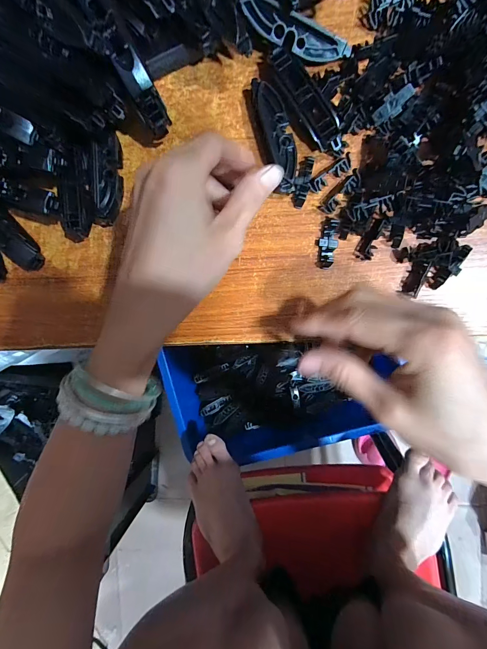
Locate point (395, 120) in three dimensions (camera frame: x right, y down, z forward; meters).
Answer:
(0.105, -0.141, 0.210)

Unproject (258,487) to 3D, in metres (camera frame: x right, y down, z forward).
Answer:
(0.027, 0.287, 0.534)

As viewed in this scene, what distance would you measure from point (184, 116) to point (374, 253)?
177mm

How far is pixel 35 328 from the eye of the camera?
9.65 inches

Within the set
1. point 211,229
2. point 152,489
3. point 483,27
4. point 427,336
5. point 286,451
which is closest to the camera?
point 427,336

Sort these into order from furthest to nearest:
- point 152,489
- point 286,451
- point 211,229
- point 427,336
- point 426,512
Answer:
point 152,489
point 286,451
point 426,512
point 211,229
point 427,336

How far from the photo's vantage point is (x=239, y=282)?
0.232 m

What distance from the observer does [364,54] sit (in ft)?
0.692

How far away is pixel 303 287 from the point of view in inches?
8.95

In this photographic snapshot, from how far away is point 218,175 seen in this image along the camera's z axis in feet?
0.675

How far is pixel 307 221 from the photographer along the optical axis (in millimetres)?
226

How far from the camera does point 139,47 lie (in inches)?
8.16

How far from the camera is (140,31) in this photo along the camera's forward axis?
0.201 meters

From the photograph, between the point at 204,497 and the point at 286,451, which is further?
the point at 286,451

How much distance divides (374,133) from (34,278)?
282 mm

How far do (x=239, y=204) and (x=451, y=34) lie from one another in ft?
0.589

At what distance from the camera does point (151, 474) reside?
86.0 centimetres

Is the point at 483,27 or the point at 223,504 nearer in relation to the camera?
the point at 483,27

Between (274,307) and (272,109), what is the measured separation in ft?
0.452

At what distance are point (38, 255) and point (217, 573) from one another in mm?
329

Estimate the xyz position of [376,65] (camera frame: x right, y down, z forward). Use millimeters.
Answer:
(91, -178, 208)

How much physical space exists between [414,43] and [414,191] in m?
0.095

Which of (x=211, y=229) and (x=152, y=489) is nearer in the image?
(x=211, y=229)
